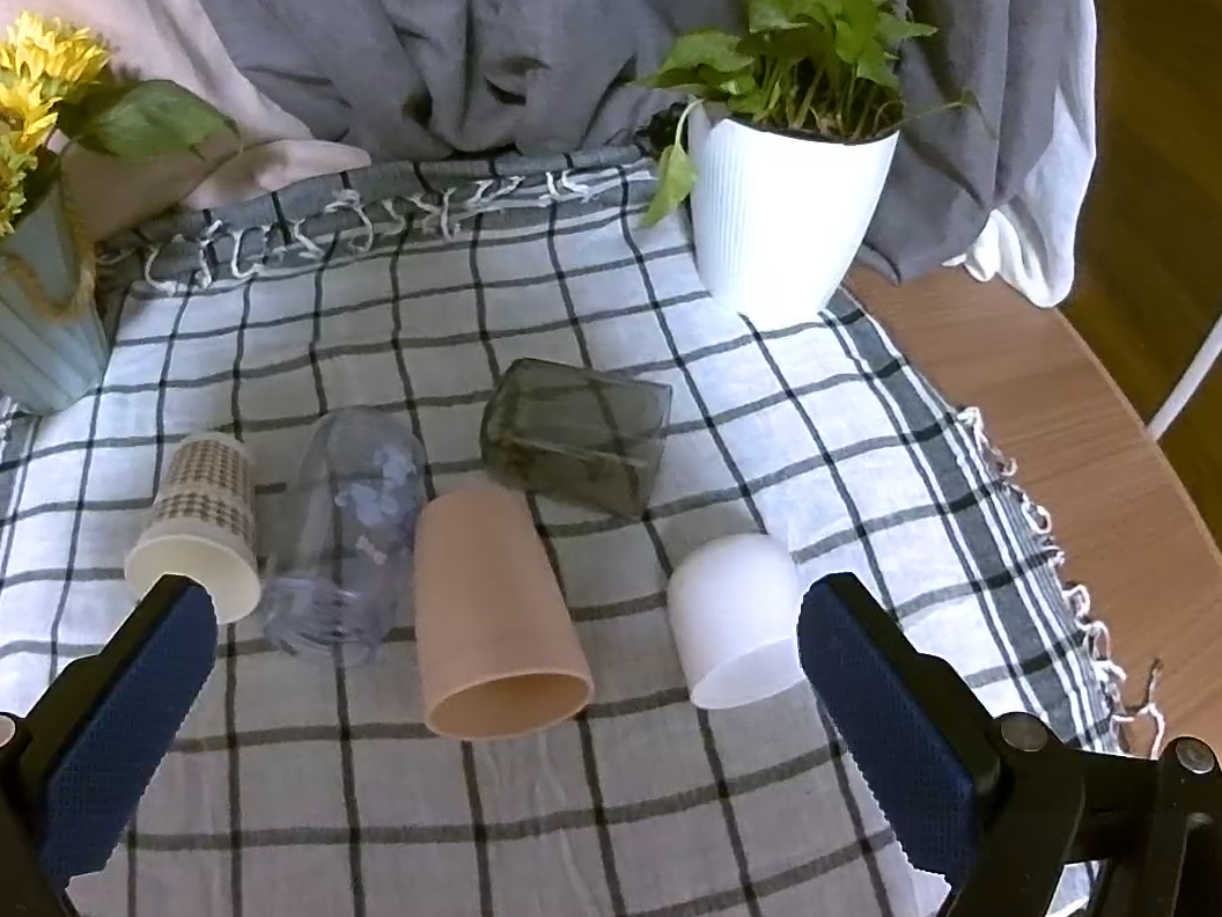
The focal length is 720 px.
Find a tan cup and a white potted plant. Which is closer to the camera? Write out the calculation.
Tan cup: at (505, 669), depth ≈ 26.4 cm
White potted plant: at (800, 110), depth ≈ 40.7 cm
Depths: 26.4 < 40.7
Closer: tan cup
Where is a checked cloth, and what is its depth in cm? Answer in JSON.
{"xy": [653, 888], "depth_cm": 25.0}
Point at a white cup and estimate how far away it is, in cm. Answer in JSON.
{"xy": [736, 591], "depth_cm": 28.8}
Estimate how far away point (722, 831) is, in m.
0.264
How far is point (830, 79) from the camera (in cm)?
39.1
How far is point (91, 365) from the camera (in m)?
0.488
